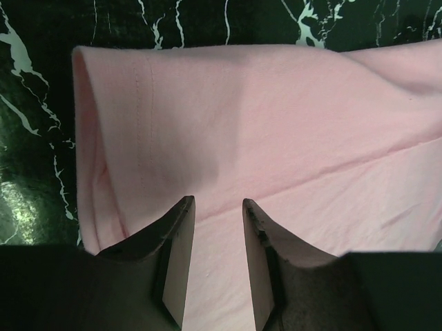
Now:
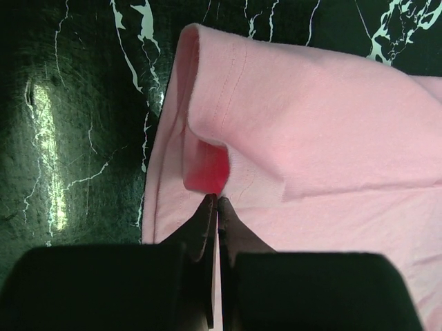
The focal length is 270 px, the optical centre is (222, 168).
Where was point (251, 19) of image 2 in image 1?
[154, 25]
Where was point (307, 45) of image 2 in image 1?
[227, 42]
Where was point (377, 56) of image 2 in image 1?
[307, 38]
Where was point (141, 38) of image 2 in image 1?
[18, 73]
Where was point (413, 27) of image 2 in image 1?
[339, 2]
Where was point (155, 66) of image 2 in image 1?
[46, 102]
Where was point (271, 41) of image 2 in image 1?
[184, 46]
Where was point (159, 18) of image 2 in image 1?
[34, 45]
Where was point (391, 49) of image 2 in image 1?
[321, 29]
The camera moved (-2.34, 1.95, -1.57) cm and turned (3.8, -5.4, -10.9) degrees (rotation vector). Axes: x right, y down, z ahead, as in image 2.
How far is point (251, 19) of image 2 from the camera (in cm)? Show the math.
Same point in image 1: (154, 25)
Lens distortion: small
Corrected for the turn = (154, 25) rotated by (-3.8, 5.4, 10.9) degrees = (207, 42)
Disparity in x = 207 − 251 = -44 px
Pixels from centre = 207 − 222 = -15 px
Depth = (focal length × move right − pixels from centre × move ahead) / disparity = (270 × (-2.34) − (-15) × (-1.57)) / (-44) = (-631.8 − 23.55) / (-44) = -655.35 / (-44) = 14.9 cm
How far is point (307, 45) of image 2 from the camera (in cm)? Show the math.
Same point in image 1: (227, 42)
Lens distortion: small
Corrected for the turn = (227, 42) rotated by (-3.8, 5.4, 10.9) degrees = (274, 67)
Disparity in x = 274 − 307 = -33 px
Pixels from centre = 274 − 222 = 52 px
Depth = (focal length × move right − pixels from centre × move ahead) / disparity = (270 × (-2.34) − 52 × (-1.57)) / (-33) = (-631.8 − (-81.64)) / (-33) = -550.16 / (-33) = 16.7 cm
